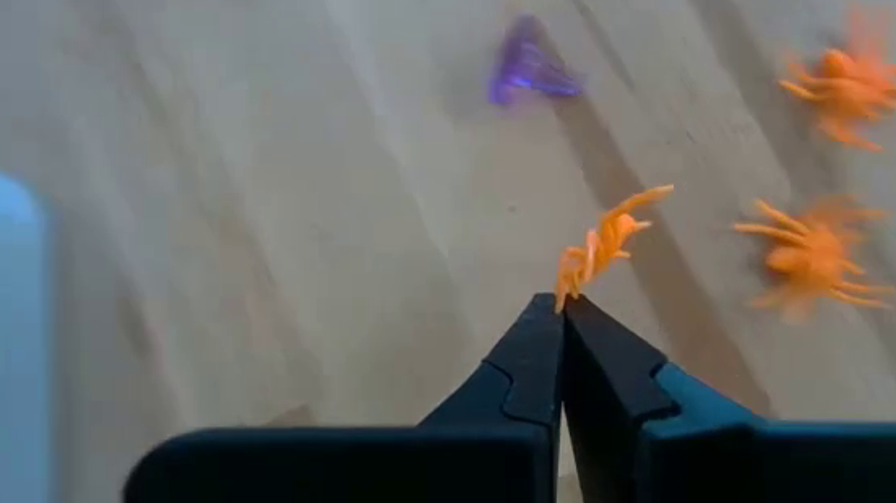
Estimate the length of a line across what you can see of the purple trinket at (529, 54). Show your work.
Actual span ≈ 2.2 cm
Opposite edges: (523, 15), (535, 92)
Span in pixels = √((535 - 523)² + (92 - 15)²) = 78 px
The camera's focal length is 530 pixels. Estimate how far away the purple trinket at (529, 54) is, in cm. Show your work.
Distance from the camera = focal length · actual span / span in pixels = 530 · 2.2 / 78 = 14.9 cm
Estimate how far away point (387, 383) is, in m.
0.142
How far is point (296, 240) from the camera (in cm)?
14.9
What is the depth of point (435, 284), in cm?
14.2
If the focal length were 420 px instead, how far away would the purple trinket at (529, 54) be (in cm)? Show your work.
Distance from the camera = focal length · actual span / span in pixels = 420 · 2.2 / 78 = 11.8 cm
